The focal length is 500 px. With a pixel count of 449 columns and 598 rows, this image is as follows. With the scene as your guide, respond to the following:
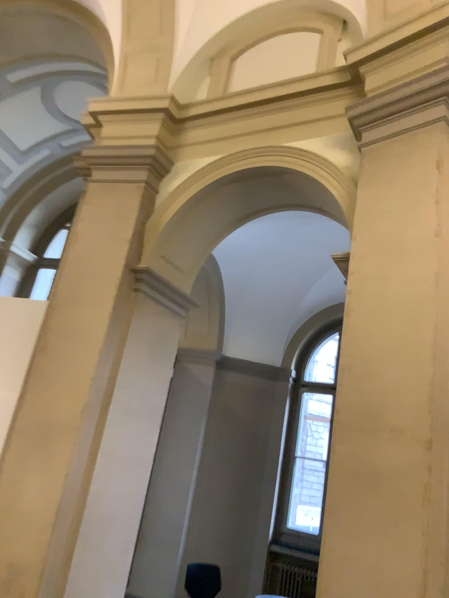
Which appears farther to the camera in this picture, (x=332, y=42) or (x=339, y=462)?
(x=332, y=42)

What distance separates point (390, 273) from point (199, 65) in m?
3.04

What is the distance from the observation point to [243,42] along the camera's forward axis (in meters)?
4.53

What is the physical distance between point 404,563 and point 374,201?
6.57 ft

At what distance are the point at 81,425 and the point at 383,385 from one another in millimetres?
2183

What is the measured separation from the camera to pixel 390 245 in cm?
292

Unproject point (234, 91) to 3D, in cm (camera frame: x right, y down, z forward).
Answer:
(7, -178, 432)

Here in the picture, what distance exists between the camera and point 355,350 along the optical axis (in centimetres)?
285

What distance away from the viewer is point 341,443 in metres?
2.68

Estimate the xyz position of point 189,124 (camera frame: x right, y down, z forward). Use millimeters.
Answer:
(-321, -1547, 4461)

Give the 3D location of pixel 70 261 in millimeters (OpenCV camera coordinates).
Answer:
(-1297, -299, 4184)

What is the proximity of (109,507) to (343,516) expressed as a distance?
2034 mm

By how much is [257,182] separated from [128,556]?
3.21 m

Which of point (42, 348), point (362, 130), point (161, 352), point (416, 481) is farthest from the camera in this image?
point (161, 352)

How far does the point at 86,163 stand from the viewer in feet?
14.9

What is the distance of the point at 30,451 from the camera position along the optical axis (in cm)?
365

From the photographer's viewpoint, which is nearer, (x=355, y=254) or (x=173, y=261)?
(x=355, y=254)

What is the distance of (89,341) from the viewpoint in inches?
151

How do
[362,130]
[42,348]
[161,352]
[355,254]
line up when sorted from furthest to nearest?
[161,352] → [42,348] → [362,130] → [355,254]

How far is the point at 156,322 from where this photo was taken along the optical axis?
4.42 metres

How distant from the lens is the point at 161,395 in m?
4.46

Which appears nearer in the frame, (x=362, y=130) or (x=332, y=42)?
(x=362, y=130)

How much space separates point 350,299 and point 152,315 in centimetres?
195
